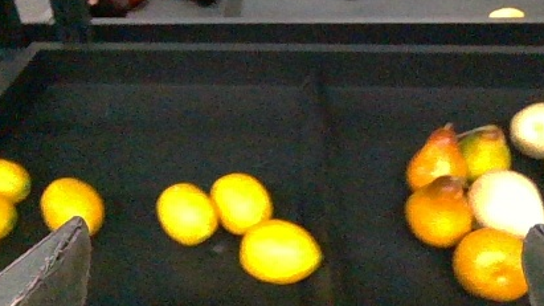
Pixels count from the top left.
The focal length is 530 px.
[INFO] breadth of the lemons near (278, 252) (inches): 3.1
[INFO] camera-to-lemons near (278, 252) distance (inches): 22.0
